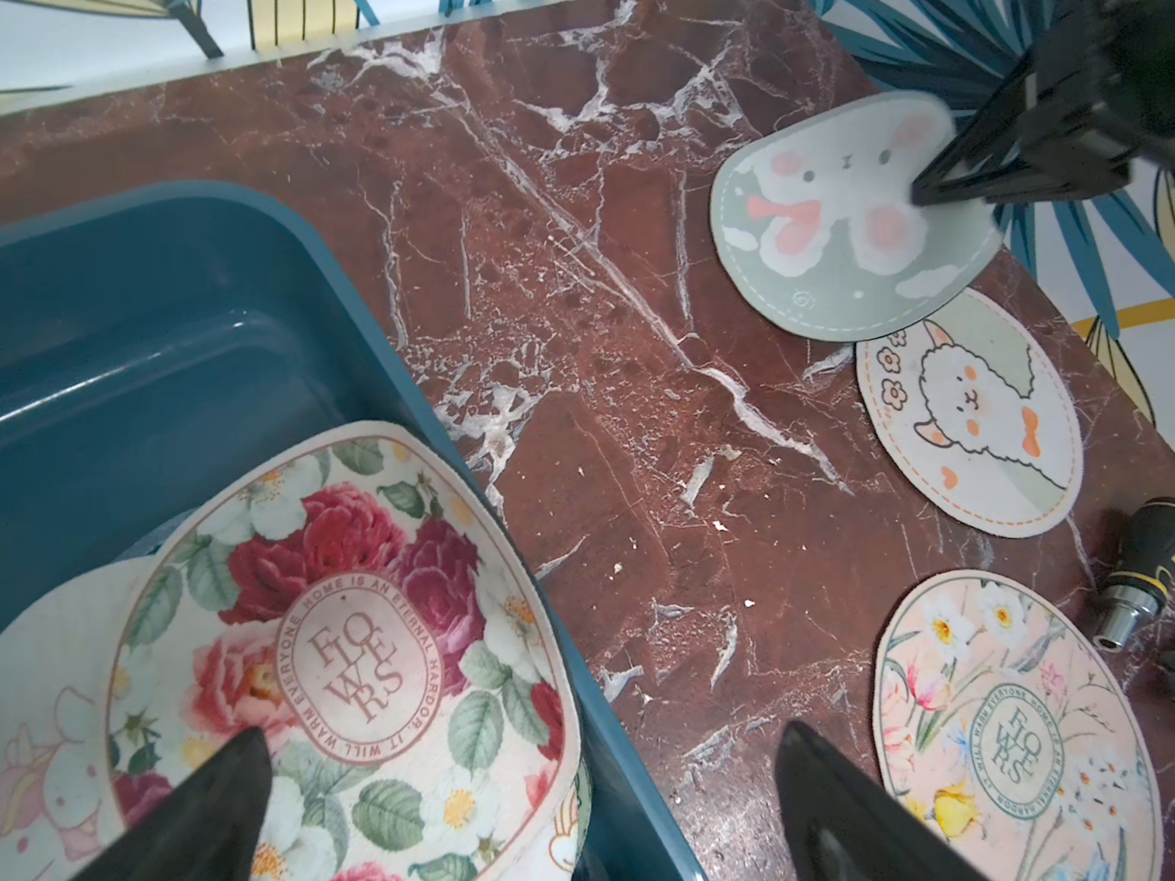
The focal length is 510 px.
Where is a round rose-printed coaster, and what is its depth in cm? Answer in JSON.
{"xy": [346, 655], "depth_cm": 19.5}
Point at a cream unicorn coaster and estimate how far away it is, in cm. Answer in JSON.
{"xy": [14, 751], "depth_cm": 17.2}
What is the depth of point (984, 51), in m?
0.425
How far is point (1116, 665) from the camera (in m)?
0.310
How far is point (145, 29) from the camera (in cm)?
30.5
